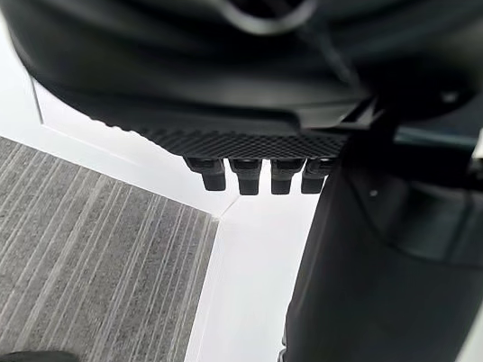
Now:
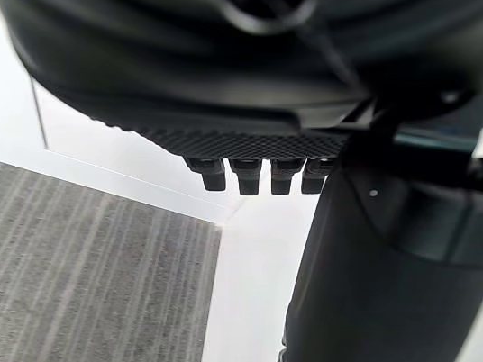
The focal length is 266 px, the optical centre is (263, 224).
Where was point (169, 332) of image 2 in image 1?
[155, 321]
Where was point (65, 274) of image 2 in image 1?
[54, 253]
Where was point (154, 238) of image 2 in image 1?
[148, 224]
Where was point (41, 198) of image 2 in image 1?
[35, 174]
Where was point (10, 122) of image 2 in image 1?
[8, 93]
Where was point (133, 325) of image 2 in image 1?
[119, 310]
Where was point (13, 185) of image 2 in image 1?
[9, 158]
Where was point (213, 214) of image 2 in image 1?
[210, 205]
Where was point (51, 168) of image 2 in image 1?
[49, 145]
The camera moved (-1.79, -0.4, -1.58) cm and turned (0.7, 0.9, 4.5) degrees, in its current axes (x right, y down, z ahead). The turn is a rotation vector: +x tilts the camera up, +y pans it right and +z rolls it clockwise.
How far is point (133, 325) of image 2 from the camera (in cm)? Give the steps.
In image 1: (119, 310)
Lens distortion: small
Corrected for the turn = (119, 310) rotated by (-0.7, -0.9, -4.5) degrees = (120, 326)
Disparity in x = 120 - 133 = -13 px
Pixels from centre = 120 - 263 = -143 px
Depth = (focal length × move right - pixels from centre × move ahead) / disparity = (266 × (-1.79) - (-143) × (-1.58)) / (-13) = (-476.14 - 225.94) / (-13) = -702.08 / (-13) = 54.0 cm
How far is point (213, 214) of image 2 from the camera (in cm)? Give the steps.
In image 1: (210, 205)
Lens distortion: small
Corrected for the turn = (210, 205) rotated by (-0.7, -0.9, -4.5) degrees = (204, 213)
Disparity in x = 204 - 213 = -9 px, too small to triangulate
Depth by eye ≈ 67.8 cm
